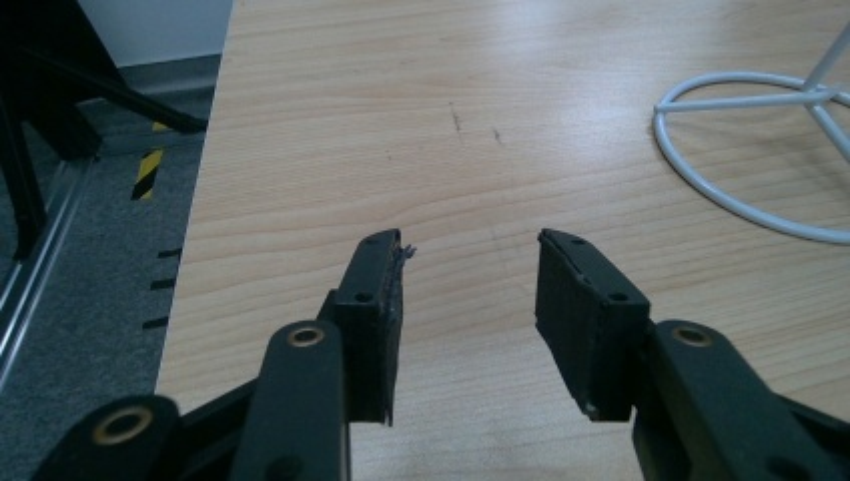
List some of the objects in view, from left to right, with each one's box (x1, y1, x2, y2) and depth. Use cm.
1. black metal frame: [0, 0, 206, 259], 97.8 cm
2. white wire stand: [654, 22, 850, 245], 22.1 cm

